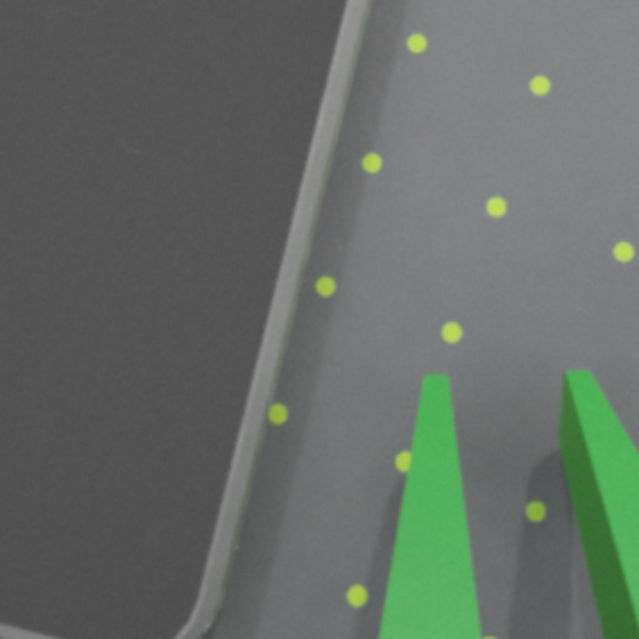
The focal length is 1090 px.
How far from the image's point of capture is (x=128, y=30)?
5.22 inches

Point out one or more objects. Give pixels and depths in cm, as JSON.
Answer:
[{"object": "phone", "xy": [82, 98], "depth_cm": 13.3}]

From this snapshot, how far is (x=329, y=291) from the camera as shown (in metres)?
0.136

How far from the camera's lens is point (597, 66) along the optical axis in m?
0.135

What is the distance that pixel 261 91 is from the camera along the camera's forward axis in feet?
0.428

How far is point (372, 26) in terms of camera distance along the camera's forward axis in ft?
0.453

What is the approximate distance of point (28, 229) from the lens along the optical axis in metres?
0.132
